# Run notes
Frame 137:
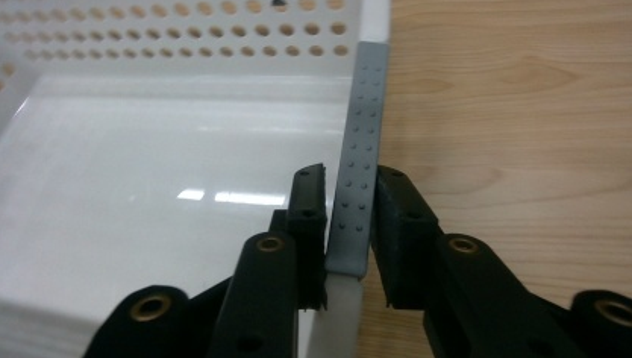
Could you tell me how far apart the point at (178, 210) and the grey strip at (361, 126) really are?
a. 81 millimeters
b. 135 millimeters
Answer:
b
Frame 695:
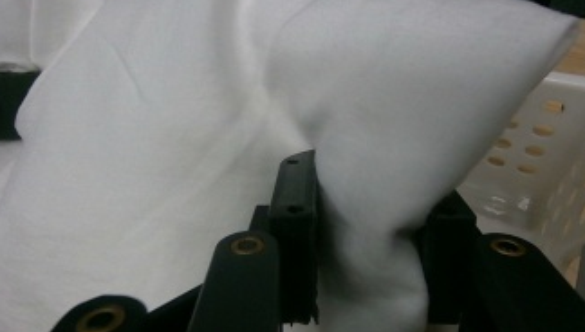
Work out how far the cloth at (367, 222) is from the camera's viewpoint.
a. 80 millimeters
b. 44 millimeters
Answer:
a
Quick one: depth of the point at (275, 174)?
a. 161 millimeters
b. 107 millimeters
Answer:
b
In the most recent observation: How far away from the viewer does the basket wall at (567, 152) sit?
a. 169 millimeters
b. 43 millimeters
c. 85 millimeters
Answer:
a
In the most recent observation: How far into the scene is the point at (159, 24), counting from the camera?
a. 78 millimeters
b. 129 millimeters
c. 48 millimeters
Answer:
b
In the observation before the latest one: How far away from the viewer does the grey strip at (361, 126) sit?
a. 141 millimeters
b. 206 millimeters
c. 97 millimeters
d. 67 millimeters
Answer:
c
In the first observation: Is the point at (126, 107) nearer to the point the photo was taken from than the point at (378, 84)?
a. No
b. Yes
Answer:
a
